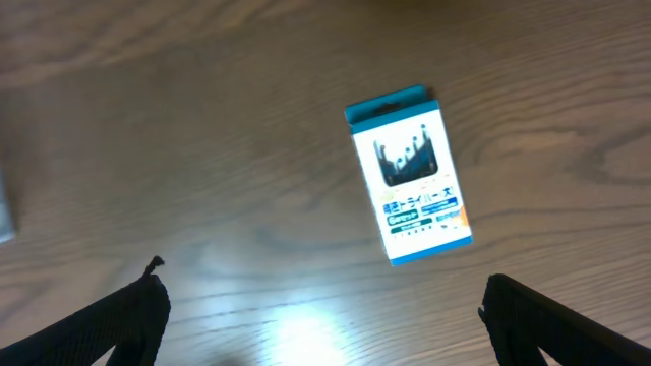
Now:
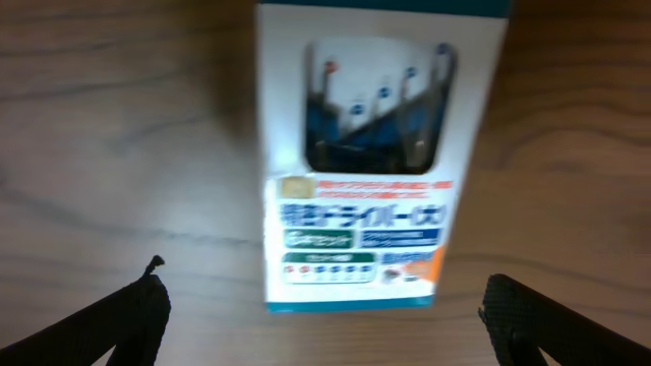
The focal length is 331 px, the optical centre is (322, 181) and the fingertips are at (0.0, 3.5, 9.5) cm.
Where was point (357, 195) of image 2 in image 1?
[411, 191]
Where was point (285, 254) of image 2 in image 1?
[391, 229]
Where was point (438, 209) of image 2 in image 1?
[450, 187]
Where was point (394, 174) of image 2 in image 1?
[423, 177]
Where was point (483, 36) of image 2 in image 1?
[435, 116]
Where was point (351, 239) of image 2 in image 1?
[417, 213]
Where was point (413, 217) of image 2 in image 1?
[440, 194]
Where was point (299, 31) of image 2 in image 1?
[369, 138]
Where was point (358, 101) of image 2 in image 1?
[398, 156]
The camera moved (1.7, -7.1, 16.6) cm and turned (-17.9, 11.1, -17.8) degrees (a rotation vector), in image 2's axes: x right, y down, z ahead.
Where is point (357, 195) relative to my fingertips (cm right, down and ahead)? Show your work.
In image 1: (411, 191)
Lens distortion: small
Without the rotation = (411, 191) rotated by (17.9, -11.1, 17.8) degrees = (356, 105)
Disparity in y = 105 - 195 = -90 px
Pixels from centre = 105 - 181 = -76 px
Depth = (focal length * move down - pixels from centre * move ahead) / disparity = (331 * (-7.1) - (-76) * 16.6) / (-90) = (-2350.1 - (-1261.6)) / (-90) = -1088.5 / (-90) = 12.1 cm
Right of the camera = (x - centre x) * depth / focal length = (357 - 322) * 12.1 / 331 = 1.3 cm
Down from the camera = (y - centre y) * depth / focal length = (195 - 181) * 12.1 / 331 = 0.5 cm
Offset = (right, down, depth) - fingertips = (1.3, 0.5, 12.1) - (0.0, 3.5, 9.5) = (1.3, -3.0, 2.6) cm
Would closing now pinch that exact spot? no
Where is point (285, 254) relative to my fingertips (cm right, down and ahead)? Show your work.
In image 1: (391, 229)
Lens distortion: small
Without the rotation = (391, 229) rotated by (17.9, -11.1, 17.8) degrees = (325, 135)
Disparity in y = 135 - 254 = -119 px
Pixels from centre = 135 - 181 = -46 px
Depth = (focal length * move down - pixels from centre * move ahead) / disparity = (331 * (-7.1) - (-46) * 16.6) / (-119) = (-2350.1 - (-763.6)) / (-119) = -1586.5 / (-119) = 13.3 cm
Right of the camera = (x - centre x) * depth / focal length = (285 - 322) * 13.3 / 331 = -1.5 cm
Down from the camera = (y - centre y) * depth / focal length = (254 - 181) * 13.3 / 331 = 2.9 cm
Offset = (right, down, depth) - fingertips = (-1.5, 2.9, 13.3) - (0.0, 3.5, 9.5) = (-1.5, -0.6, 3.8) cm
Would closing now pinch that exact spot? no
